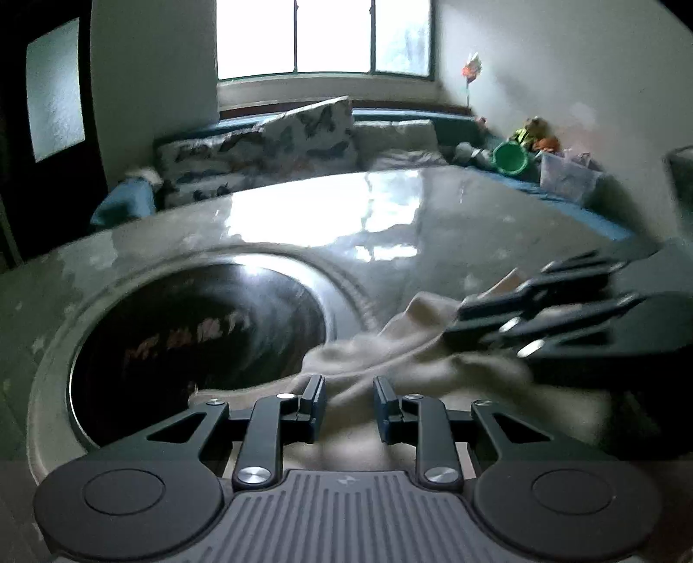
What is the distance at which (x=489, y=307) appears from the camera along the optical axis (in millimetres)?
191

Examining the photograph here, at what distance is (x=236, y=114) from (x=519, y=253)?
2218 mm

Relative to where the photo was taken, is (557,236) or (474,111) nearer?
(557,236)

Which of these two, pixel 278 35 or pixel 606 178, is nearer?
pixel 606 178

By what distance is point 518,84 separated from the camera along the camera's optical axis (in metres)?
1.783

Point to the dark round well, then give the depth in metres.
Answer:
(191, 334), 0.247 metres

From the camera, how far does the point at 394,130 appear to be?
186.8 centimetres

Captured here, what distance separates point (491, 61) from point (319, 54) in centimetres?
146.8

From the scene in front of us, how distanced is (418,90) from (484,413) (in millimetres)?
3299

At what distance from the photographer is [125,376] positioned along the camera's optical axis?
0.207m

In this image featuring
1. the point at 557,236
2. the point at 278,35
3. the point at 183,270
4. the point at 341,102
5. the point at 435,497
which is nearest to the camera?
the point at 435,497

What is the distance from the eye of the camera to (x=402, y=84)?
2464mm

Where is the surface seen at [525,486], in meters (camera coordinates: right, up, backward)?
(0.038, -0.038, -0.053)

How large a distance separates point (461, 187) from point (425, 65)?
3016mm

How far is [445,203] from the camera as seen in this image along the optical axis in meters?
0.476

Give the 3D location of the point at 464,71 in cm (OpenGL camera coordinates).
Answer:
(93.0, 186.6, -193.6)

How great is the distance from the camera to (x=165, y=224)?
0.436 meters

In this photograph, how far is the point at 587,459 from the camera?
5.6 centimetres
